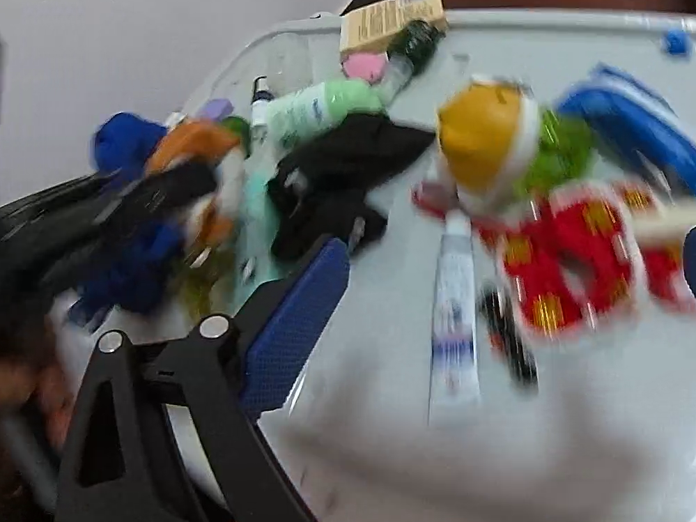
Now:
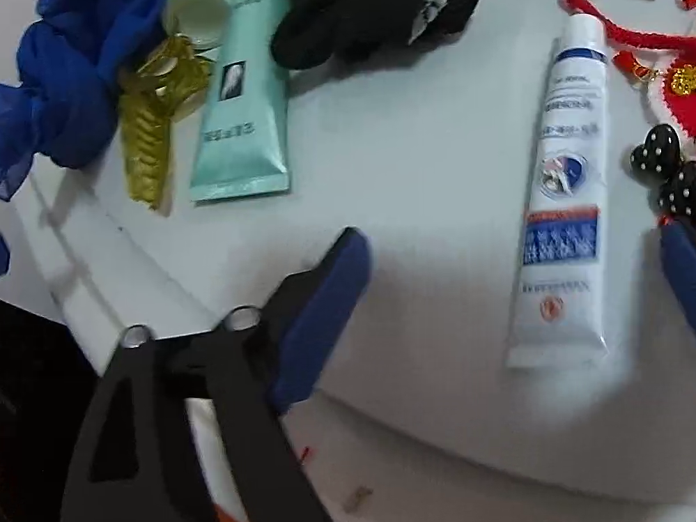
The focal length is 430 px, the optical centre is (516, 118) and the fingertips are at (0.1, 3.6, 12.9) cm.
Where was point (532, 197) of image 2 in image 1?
[435, 328]
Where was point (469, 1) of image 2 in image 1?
[381, 221]
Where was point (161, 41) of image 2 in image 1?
[196, 242]
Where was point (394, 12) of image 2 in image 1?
[338, 230]
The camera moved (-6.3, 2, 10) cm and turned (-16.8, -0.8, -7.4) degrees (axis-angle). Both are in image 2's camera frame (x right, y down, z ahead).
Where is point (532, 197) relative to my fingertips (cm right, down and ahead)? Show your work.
Same point in image 1: (435, 328)
Lens distortion: too large to triangulate
Depth ≈ 12.4 cm
Right of the camera = (x − centre x) × depth ÷ focal length = (532 − 516) × 12.4 ÷ 430 = 0.5 cm
Down from the camera = (y − centre y) × depth ÷ focal length = (197 − 118) × 12.4 ÷ 430 = 2.3 cm
From the fingertips = (right, down, depth) − fingertips = (0.5, 2.3, 12.4) − (0.1, 3.6, 12.9) = (0.4, -1.3, -0.5) cm
Would closing now pinch that exact spot? maybe
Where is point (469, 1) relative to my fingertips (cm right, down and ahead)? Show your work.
Same point in image 1: (381, 221)
Lens distortion: too large to triangulate
Depth ≈ 15.0 cm
Right of the camera = (x − centre x) × depth ÷ focal length = (469 − 516) × 15.0 ÷ 430 = -1.6 cm
Down from the camera = (y − centre y) × depth ÷ focal length = (1 − 118) × 15.0 ÷ 430 = -4.1 cm
From the fingertips = (right, down, depth) − fingertips = (-1.6, -4.1, 15.0) − (0.1, 3.6, 12.9) = (-1.7, -7.7, 2.1) cm
Would closing now pinch that exact spot? no
